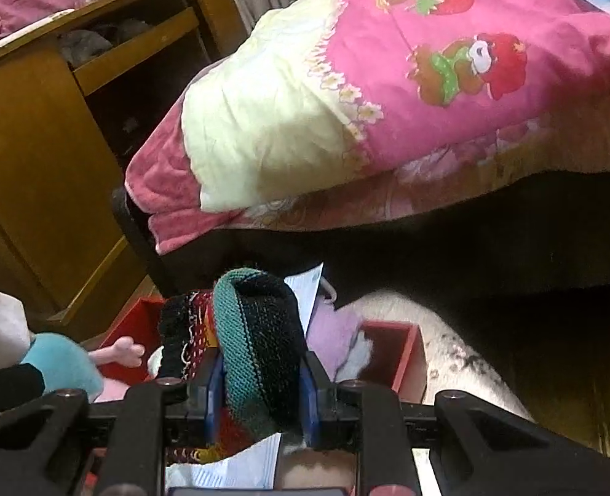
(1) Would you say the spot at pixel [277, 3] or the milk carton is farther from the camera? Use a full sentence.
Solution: I can't answer that: there isn't a milk carton in the photo.
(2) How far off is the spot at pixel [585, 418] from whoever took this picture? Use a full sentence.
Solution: The scene depth at the spot at pixel [585, 418] is 0.497 m.
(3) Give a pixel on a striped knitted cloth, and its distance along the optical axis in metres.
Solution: [259, 337], 0.123 m
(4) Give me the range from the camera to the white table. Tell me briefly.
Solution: I don't see any white table in this image.
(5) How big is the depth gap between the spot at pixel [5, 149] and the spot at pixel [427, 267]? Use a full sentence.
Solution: Compared with the spot at pixel [427, 267], the spot at pixel [5, 149] is farther from the lens by 0.209 m.
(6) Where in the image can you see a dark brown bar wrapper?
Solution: The camera can't see the dark brown bar wrapper from here.
